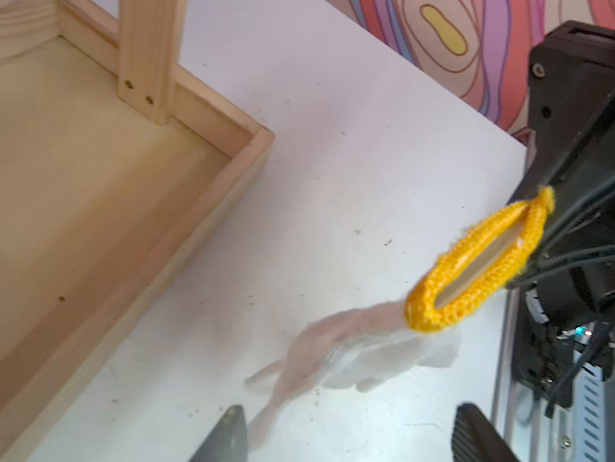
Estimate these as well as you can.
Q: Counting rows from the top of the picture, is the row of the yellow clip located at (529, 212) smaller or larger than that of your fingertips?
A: smaller
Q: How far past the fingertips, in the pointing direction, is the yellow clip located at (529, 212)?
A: 6.2 centimetres
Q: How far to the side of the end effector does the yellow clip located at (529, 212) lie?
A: 6.2 centimetres right
